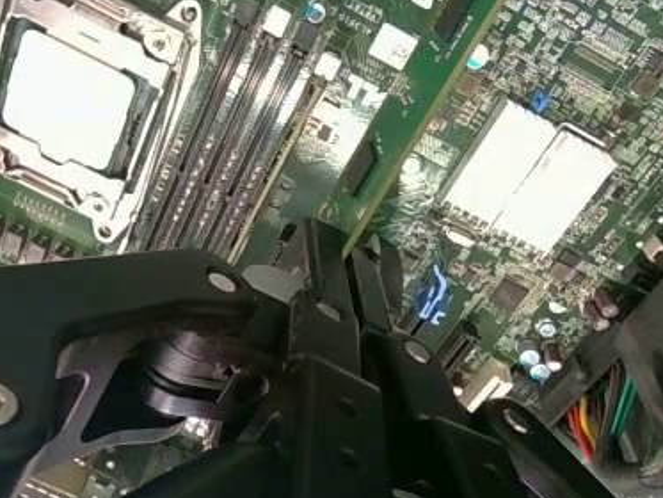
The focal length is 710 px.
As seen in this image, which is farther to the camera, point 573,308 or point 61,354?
point 573,308

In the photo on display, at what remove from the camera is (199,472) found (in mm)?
81

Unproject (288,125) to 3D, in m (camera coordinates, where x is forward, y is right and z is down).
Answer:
(0.257, -0.016, -0.044)

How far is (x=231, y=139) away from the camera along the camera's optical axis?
26.0cm

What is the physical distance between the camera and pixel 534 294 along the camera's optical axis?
282 millimetres

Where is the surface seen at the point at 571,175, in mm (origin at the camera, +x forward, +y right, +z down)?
(249, 82, -25)

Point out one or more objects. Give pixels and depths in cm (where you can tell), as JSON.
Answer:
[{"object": "processor socket", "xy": [68, 95], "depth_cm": 25.1}, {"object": "green stick", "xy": [427, 95]}]

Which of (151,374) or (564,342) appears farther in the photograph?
(564,342)

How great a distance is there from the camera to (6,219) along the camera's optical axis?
284 mm

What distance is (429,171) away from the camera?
0.263m

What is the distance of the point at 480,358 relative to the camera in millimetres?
297

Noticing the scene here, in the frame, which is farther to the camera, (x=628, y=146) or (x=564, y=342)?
(x=564, y=342)

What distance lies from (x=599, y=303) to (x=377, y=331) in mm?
165

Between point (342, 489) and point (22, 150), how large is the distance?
9.00 inches

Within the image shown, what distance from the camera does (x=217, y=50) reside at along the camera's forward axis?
0.248m

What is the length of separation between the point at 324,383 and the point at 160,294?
0.029 meters

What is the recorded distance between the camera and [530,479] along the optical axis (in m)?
0.114

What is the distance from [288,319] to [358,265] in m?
0.033
